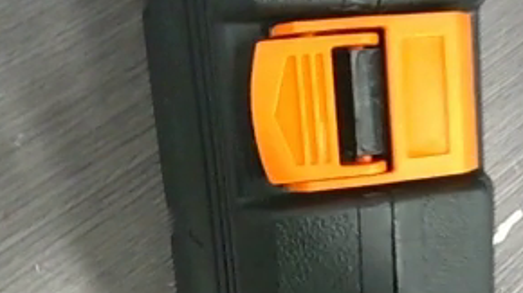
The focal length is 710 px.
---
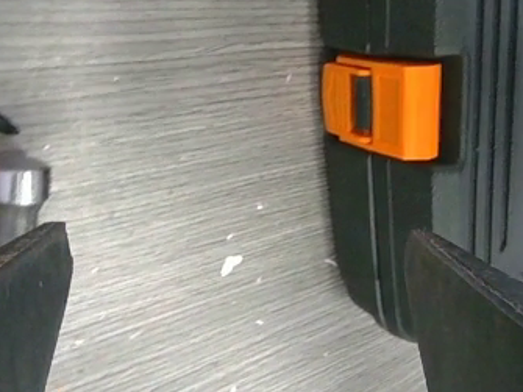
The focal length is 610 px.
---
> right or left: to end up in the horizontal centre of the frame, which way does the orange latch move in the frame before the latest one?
left
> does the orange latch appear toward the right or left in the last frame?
right
